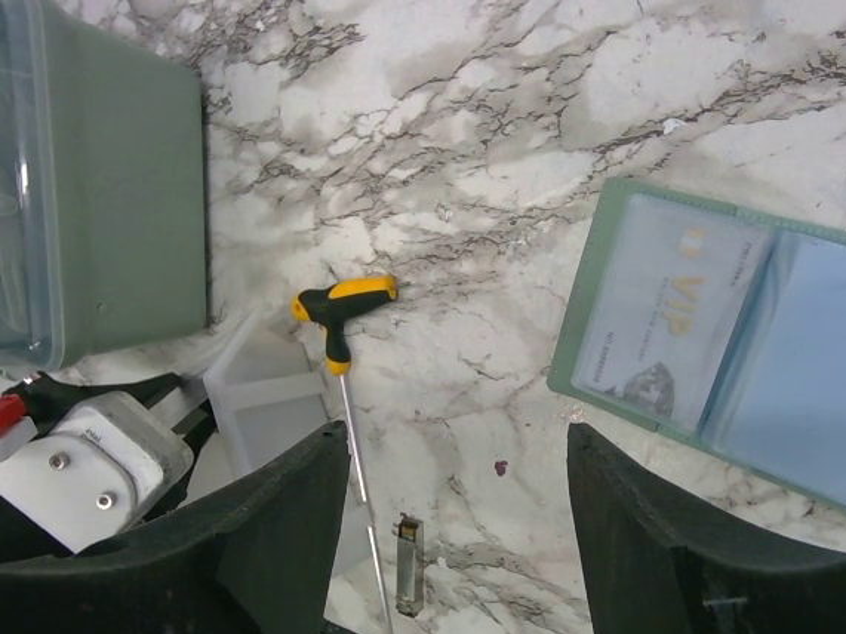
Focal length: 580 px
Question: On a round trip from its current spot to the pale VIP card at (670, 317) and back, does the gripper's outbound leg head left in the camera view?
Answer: no

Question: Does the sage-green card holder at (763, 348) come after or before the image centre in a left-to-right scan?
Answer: after

